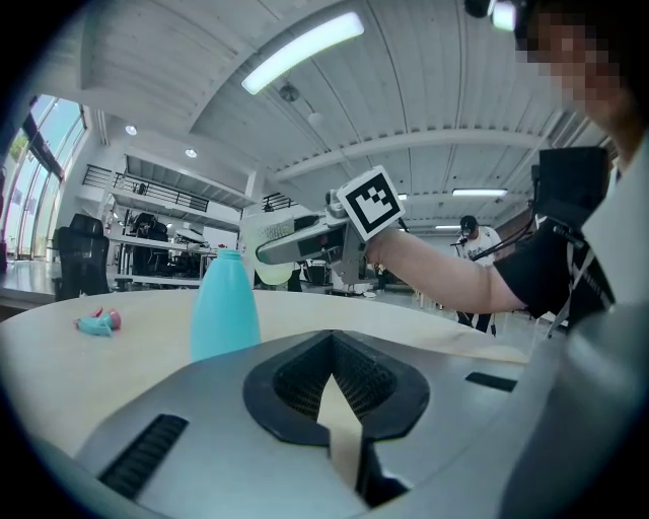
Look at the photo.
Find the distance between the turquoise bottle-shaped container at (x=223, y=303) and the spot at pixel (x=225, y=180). roughly 6.27 meters
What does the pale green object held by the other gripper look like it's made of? Translucent glass or plastic
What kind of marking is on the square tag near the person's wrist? It has a black-and-white, blocky pattern like a printed fiducial marker.
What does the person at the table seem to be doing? They seem to be using a hand-held gripper to hold a pale green object beside the turquoise container.
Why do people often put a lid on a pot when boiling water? To trap heat so it boils faster
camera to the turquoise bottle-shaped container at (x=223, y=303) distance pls roughly 0.12 meters
